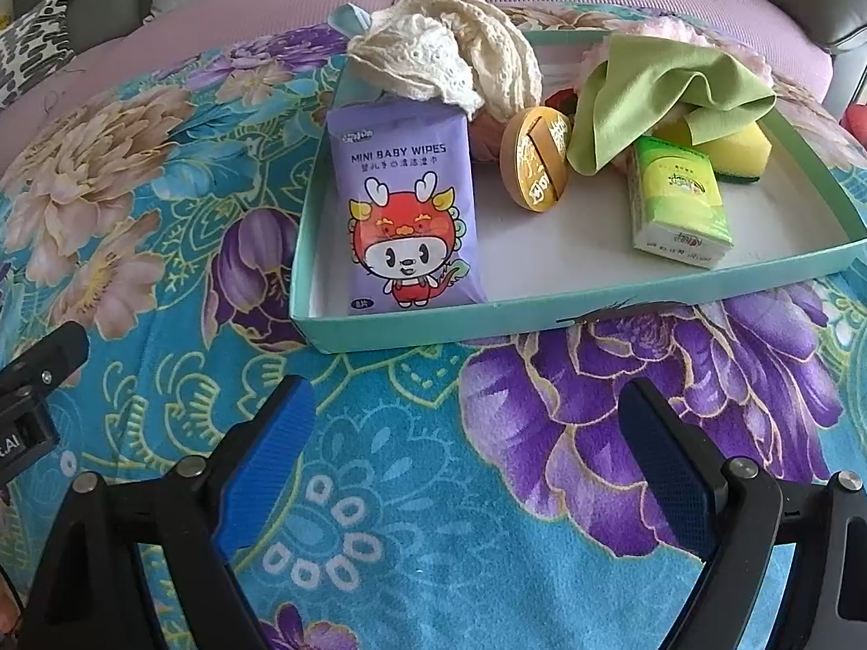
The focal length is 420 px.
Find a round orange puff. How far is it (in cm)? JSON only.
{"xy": [535, 162], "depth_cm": 17.8}
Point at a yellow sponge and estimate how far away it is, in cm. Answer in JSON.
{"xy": [738, 145], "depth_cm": 18.9}
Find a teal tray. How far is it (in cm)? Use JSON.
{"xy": [627, 297], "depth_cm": 15.1}
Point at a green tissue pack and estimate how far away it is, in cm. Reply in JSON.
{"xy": [676, 202], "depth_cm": 16.6}
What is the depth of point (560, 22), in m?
0.37
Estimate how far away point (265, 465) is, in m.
0.08
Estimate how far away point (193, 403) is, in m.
0.15
